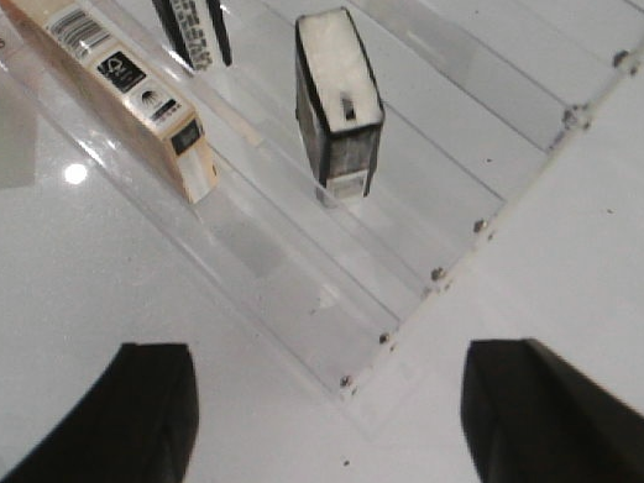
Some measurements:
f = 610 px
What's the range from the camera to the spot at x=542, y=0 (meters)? 0.44 meters.
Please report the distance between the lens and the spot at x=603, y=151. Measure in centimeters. 40 centimeters.
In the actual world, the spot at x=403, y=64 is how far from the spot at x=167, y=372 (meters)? 0.35 meters.
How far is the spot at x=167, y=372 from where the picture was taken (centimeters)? 10 centimeters.
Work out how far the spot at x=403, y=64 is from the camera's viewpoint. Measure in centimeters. 41 centimeters.
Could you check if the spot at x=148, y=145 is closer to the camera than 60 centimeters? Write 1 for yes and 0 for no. 1
